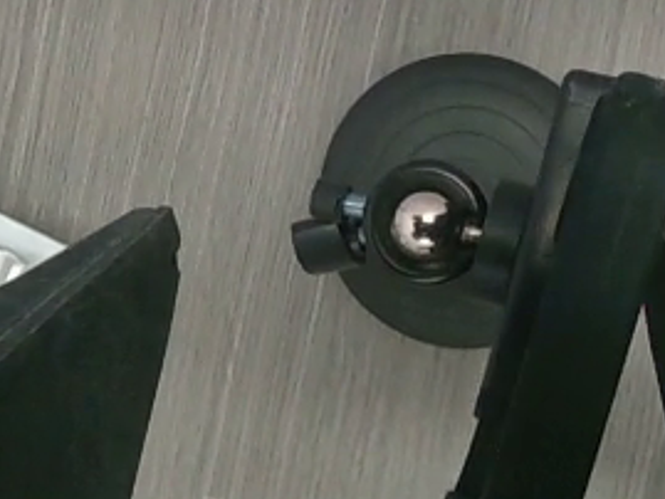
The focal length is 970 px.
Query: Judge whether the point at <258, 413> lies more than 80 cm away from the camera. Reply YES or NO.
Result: NO
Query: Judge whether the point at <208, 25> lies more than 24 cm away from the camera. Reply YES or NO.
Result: YES
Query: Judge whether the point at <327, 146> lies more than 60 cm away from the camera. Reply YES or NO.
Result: NO
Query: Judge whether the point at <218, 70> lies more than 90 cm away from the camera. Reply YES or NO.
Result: NO
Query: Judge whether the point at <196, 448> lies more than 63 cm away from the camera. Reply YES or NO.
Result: NO
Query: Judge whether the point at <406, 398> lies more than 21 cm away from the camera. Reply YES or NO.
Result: YES
